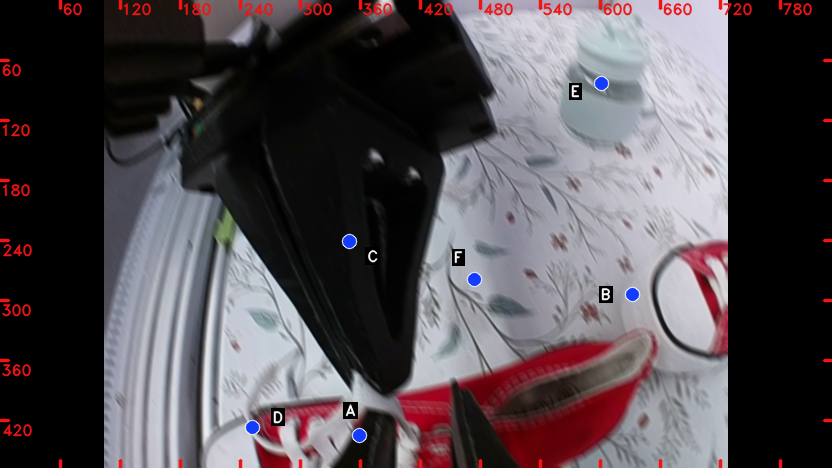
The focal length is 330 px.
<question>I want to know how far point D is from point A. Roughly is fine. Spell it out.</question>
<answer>Twelve centimetres.</answer>
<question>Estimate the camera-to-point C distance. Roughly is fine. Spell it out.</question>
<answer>Seven centimetres.</answer>
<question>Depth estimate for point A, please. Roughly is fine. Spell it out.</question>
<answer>Seven centimetres.</answer>
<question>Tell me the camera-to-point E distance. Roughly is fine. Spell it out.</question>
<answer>Twenty-three centimetres.</answer>
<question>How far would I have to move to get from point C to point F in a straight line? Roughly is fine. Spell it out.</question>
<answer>Sixteen centimetres.</answer>
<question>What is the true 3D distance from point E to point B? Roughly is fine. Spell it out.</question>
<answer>Eighteen centimetres.</answer>
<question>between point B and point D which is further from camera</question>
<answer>Point B.</answer>
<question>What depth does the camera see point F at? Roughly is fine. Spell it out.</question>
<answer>Twenty-two centimetres.</answer>
